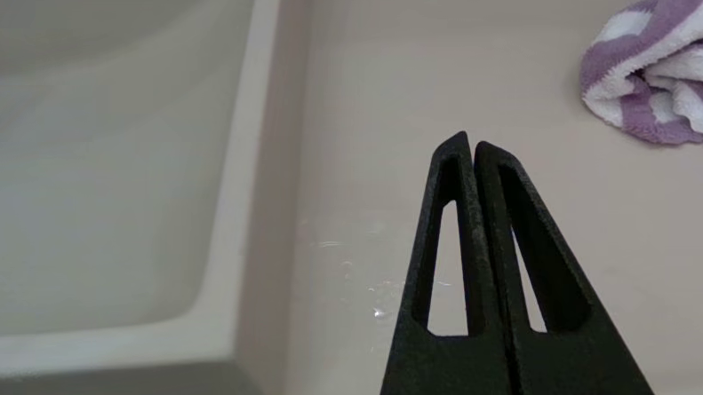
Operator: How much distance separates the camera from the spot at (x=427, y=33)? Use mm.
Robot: 350
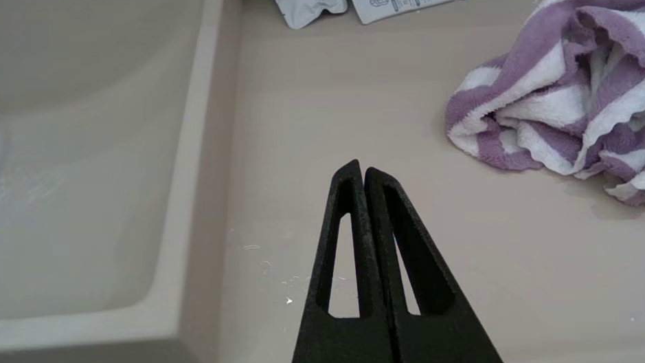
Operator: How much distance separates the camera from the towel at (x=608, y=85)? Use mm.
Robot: 273
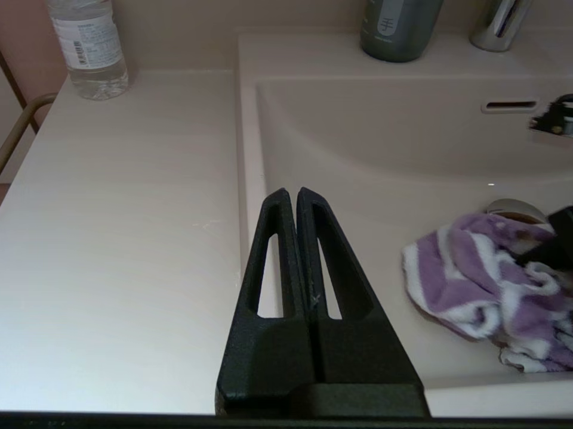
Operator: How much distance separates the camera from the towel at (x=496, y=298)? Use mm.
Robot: 336
